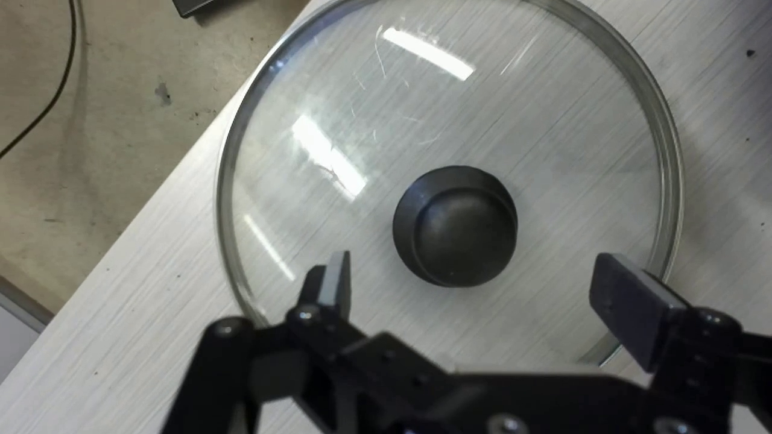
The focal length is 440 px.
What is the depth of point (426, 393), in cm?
8.2
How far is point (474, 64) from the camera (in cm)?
23.5
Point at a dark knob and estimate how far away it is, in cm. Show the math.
Location: (454, 226)
Edge pixels: (392, 226), (517, 226)
Span in pixels = 517 - 392 = 125 px
Actual span: about 5.5 cm
Depth = focal length * actual span / span in pixels = 440 * 5.5 / 125 = 19.4 cm
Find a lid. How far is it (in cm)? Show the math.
Location: (451, 146)
Edge pixels: (218, 182), (681, 182)
Span in pixels = 681 - 218 = 463 px
Actual span: about 25.2 cm
Depth = focal length * actual span / span in pixels = 440 * 25.2 / 463 = 23.9 cm
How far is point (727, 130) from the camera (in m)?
0.24
